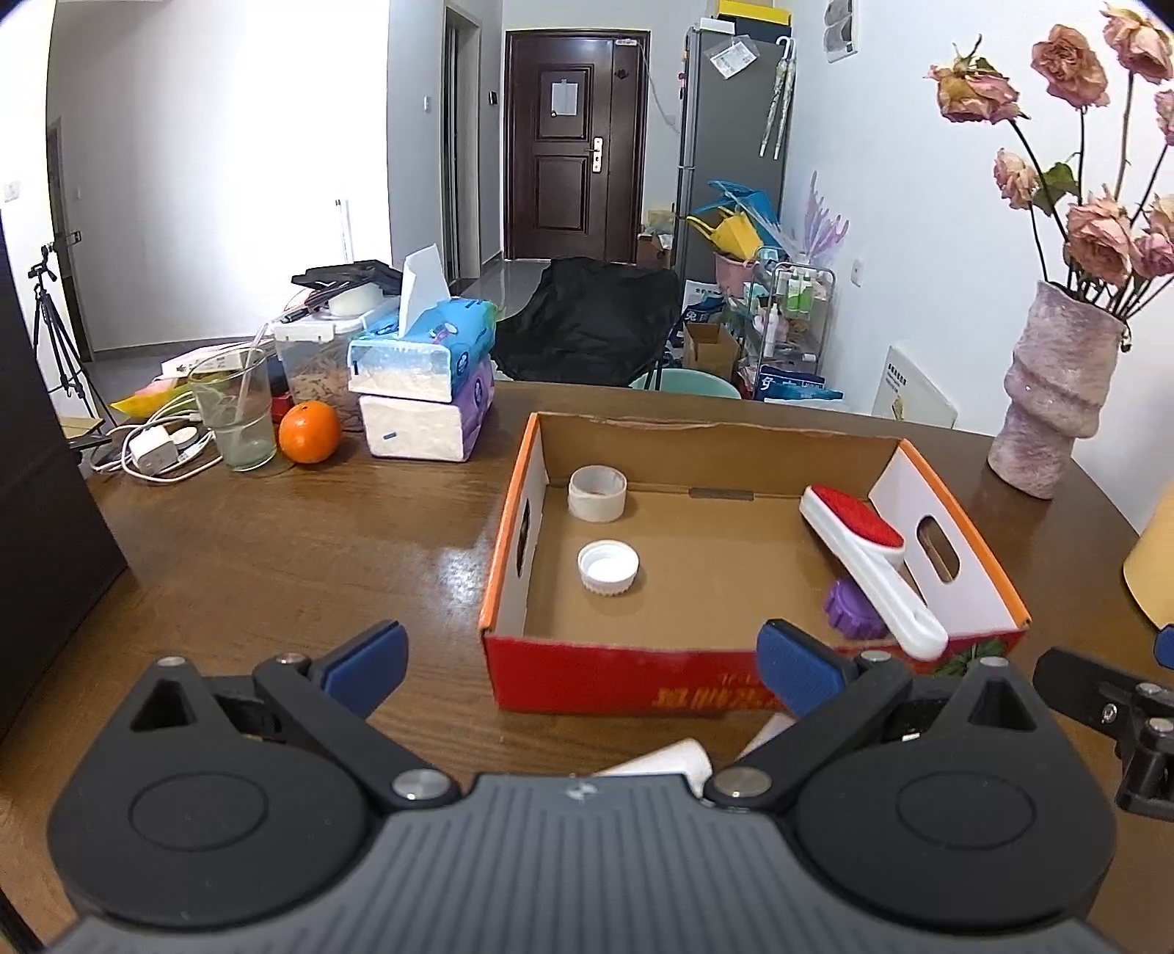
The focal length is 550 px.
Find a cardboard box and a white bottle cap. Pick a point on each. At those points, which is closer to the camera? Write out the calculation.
Cardboard box: at (719, 534), depth: about 42.7 cm
White bottle cap: at (609, 564), depth: about 37.4 cm
Compare the depths: 37.4 < 42.7
Closer to the camera: white bottle cap
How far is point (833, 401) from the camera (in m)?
1.728
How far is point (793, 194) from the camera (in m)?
2.290
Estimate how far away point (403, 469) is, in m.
0.492
